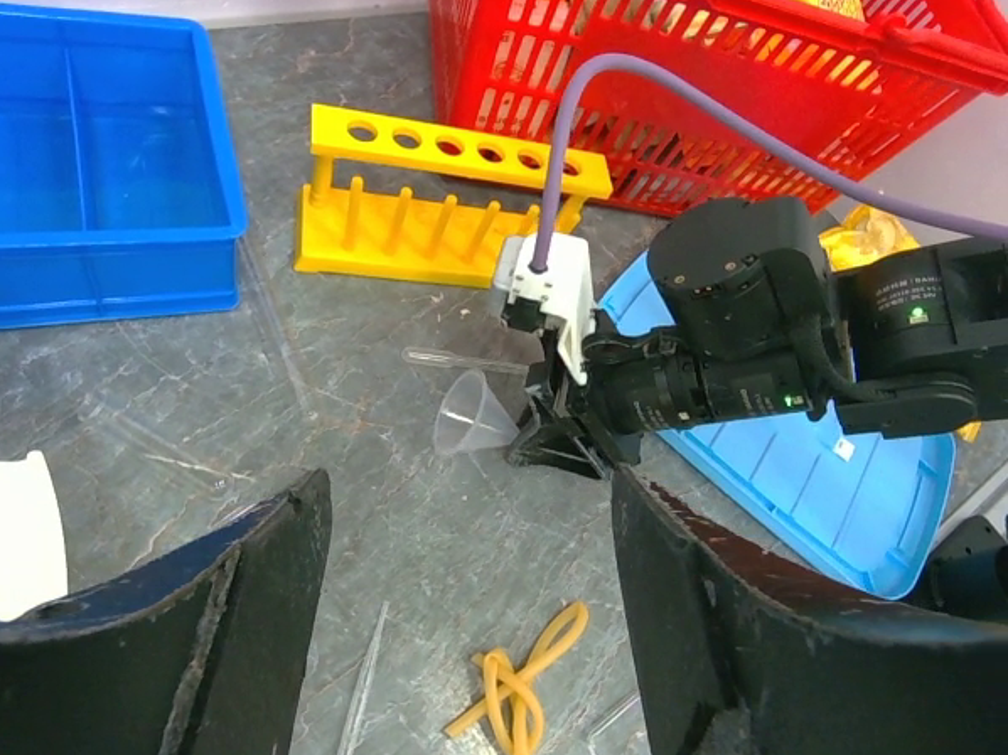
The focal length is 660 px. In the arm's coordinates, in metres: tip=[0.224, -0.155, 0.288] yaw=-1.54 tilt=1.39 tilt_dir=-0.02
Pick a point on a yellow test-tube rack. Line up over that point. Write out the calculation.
Yellow test-tube rack: at (354, 231)
Going straight down, the gripper lands at: (338, 663)
Offset right in the picture: about -0.021 m, after correcting for the viewing angle (in raw pixels, the point is right of the landing spot)
Offset up in the picture: about 0.296 m
Picture right, in the arm's axes = (cos(yaw), sin(yaw)) = (cos(-1.54), sin(-1.54)) = (0.031, -1.000)
Picture up, in the arm's axes = (-sin(yaw), cos(yaw)) = (1.000, 0.031)
Move = offset right * picture right + offset up * picture up = -0.021 * (0.031, -1.000) + 0.296 * (1.000, 0.031) = (0.295, 0.030) m
New position = tip + move = (0.224, -0.155) + (0.295, 0.030) = (0.519, -0.125) m
Distance to move = sqrt(0.295^2 + 0.030^2) = 0.297 m
Lined up before the move (within 0.02 m)? 0.297 >= 0.02, so no
